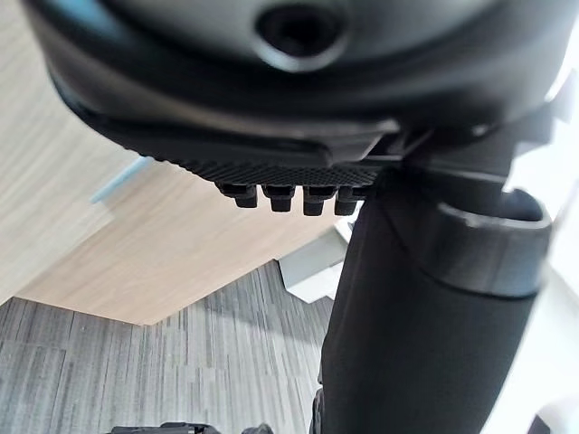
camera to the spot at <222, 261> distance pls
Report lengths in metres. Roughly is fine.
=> I'd say 0.79 m.
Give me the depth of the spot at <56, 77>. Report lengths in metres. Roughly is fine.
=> It's 0.06 m away.
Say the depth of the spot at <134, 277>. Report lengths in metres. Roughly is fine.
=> I'd estimate 0.76 m.
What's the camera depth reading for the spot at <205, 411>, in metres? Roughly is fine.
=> Somewhere near 1.04 m.
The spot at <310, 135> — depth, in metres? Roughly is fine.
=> Looks like 0.05 m.
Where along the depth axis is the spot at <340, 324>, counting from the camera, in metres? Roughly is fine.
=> The depth is 0.06 m.
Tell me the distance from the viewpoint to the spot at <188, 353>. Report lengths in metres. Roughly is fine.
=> About 1.08 m.
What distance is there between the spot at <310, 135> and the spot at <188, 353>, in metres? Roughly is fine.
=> It comes to 1.24 m.
